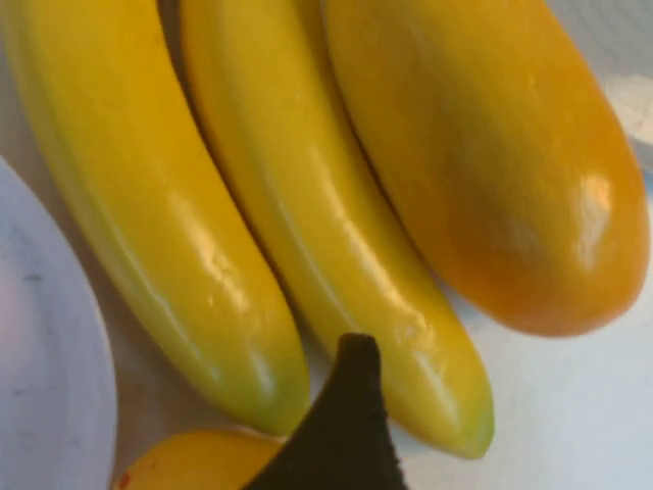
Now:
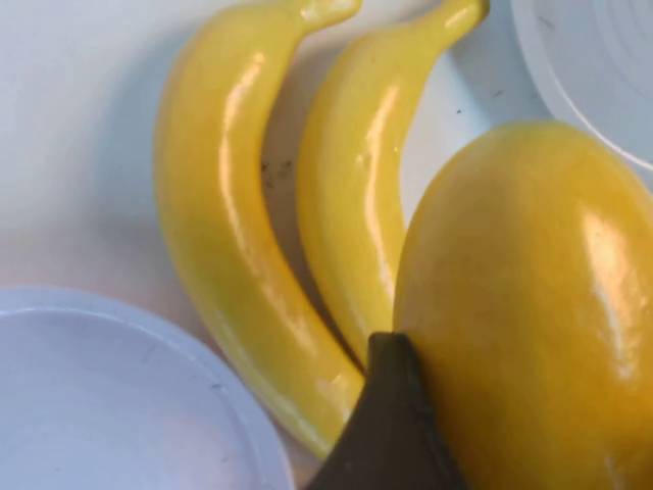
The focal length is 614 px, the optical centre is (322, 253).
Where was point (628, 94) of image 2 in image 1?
[575, 15]
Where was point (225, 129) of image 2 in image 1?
out of view
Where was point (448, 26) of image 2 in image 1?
out of view
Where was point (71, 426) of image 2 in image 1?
out of view
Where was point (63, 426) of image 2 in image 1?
out of view
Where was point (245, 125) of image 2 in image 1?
out of view
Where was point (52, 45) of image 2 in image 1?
out of view
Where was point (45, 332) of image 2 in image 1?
out of view
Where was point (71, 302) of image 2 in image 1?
out of view
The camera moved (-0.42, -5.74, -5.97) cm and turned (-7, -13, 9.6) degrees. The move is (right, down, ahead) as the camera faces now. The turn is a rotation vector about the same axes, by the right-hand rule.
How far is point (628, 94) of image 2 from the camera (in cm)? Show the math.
Match in image 1: (575, 15)
Lens distortion: small
With the camera's turn undone = (575, 15) rotated by (7, 13, -9.6) degrees = (721, -176)
Parallax in y = -176 − 94 = -270 px
Pixels from centre = -176 − 253 = -429 px
Depth = (focal length × move down − pixels from centre × move ahead) ÷ parallax = (614 × (-5.74) − (-429) × (-5.97)) ÷ (-270) = (-3524.36 − 2561.13) ÷ (-270) = -6085.49 ÷ (-270) = 22.5 cm
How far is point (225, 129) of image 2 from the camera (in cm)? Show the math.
Match in image 1: out of view, so can't triangulate
Estimated depth ≈ 19.7 cm
